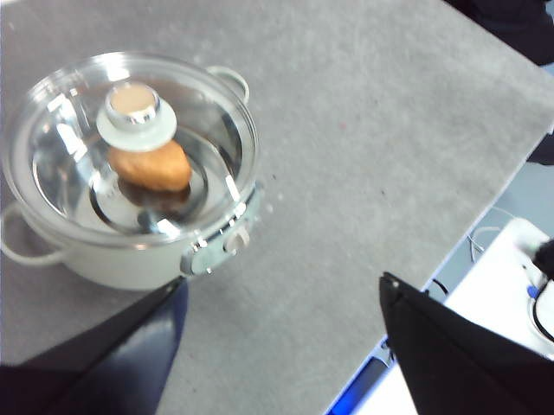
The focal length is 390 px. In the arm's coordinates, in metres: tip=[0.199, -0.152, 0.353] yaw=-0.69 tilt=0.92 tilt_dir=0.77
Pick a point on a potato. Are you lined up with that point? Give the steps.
Potato: at (150, 166)
Where the gripper would land if lowered straight down: (238, 401)
Gap right in the picture ≈ -0.109 m
Gap up in the picture ≈ 0.209 m
Picture right, in the arm's axes = (cos(yaw), sin(yaw)) = (cos(-0.69), sin(-0.69)) = (0.771, -0.637)
Picture up, in the arm's axes = (-sin(yaw), cos(yaw)) = (0.637, 0.771)
Move = gap right · picture right + gap up · picture up = -0.109 · (0.771, -0.637) + 0.209 · (0.637, 0.771) = (0.049, 0.231) m
Target = tip + move = (0.199, -0.152) + (0.049, 0.231) = (0.248, 0.079) m
Distance to move = √(0.049² + 0.231²) = 0.236 m
Lined up (within 0.02 m)? 0.236 ≥ 0.02, so no
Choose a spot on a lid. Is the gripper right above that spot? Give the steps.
Lid: at (130, 146)
Where the gripper would land if lowered straight down: (238, 401)
Gap right in the picture ≈ -0.115 m
Gap up in the picture ≈ 0.186 m
Picture right, in the arm's axes = (cos(yaw), sin(yaw)) = (cos(-0.69), sin(-0.69)) = (0.771, -0.637)
Picture up, in the arm's axes = (-sin(yaw), cos(yaw)) = (0.637, 0.771)
Move = gap right · picture right + gap up · picture up = -0.115 · (0.771, -0.637) + 0.186 · (0.637, 0.771) = (0.030, 0.217) m
Target = tip + move = (0.199, -0.152) + (0.030, 0.217) = (0.229, 0.065) m
Distance to move = √(0.030² + 0.217²) = 0.219 m
Lined up (within 0.02 m)? 0.219 ≥ 0.02, so no
